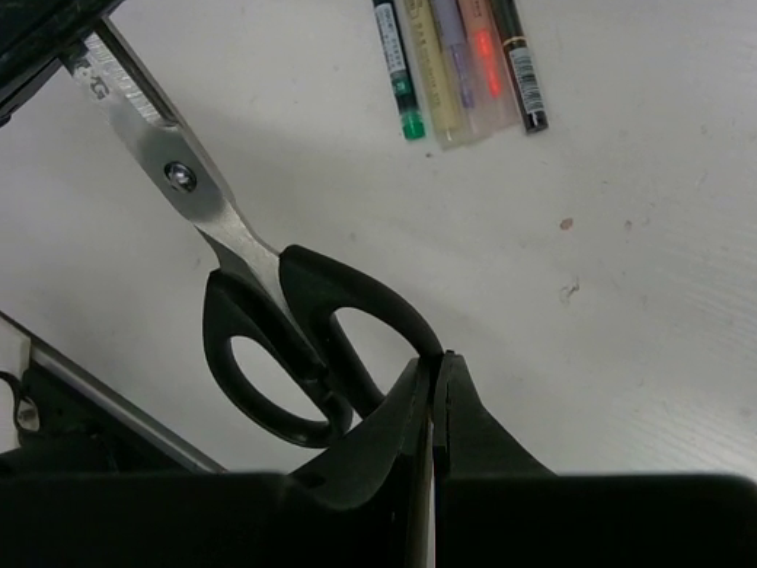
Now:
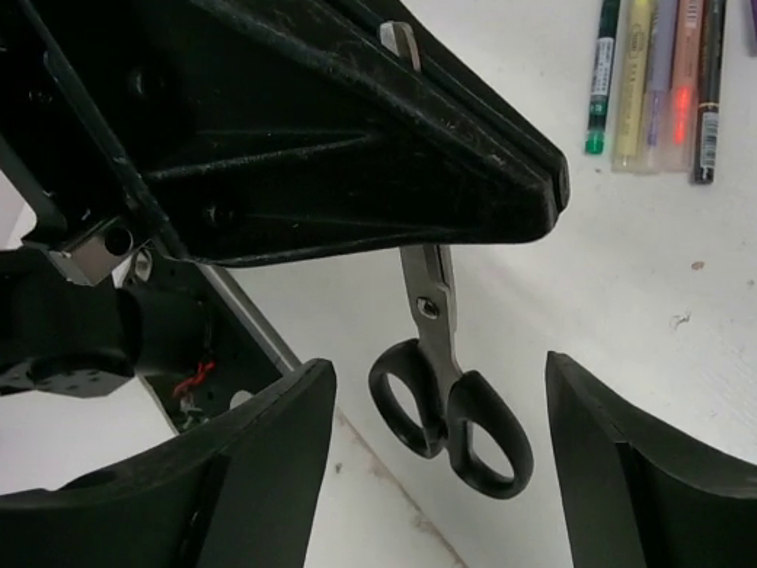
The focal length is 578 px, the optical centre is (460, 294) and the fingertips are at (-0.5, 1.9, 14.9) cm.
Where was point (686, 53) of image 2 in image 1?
out of view
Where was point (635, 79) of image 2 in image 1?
[426, 40]
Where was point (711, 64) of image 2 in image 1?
out of view
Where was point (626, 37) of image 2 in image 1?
out of view
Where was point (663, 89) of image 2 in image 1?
[459, 41]
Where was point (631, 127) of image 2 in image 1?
[441, 95]
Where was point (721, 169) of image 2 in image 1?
[551, 108]
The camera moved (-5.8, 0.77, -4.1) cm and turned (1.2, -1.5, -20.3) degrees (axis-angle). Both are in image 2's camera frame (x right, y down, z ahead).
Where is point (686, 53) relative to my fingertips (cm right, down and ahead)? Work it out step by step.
In image 1: out of view, so can't triangulate
Depth ≈ 27.3 cm
Right of the camera ≈ 10.8 cm
Down from the camera ≈ -11.5 cm
Offset = (right, down, depth) - fingertips = (10.8, -11.5, 27.3) - (-0.5, 1.9, 14.9) = (11.3, -13.4, 12.4) cm
Between the fingers? no
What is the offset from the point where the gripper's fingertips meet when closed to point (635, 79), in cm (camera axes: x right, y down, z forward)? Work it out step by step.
In image 1: (426, 40)
Lens distortion: small
Without the rotation = (426, 40) rotated by (-1.2, 1.5, 20.3) degrees = (528, 60)
Disparity in x = 528 - 635 = -107 px
Pixels from centre = 528 - 460 = 68 px
Depth = (focal length × move right - pixels from centre × move ahead) / disparity = (578 × (-5.8) - 68 × (-4.1)) / (-107) = (-3352.4 - (-278.8)) / (-107) = -3073.6 / (-107) = 28.7 cm
Right of the camera ≈ 8.8 cm
Down from the camera ≈ -10.8 cm
Offset = (right, down, depth) - fingertips = (8.8, -10.8, 28.7) - (-0.5, 1.9, 14.9) = (9.3, -12.7, 13.8) cm
Between the fingers? no
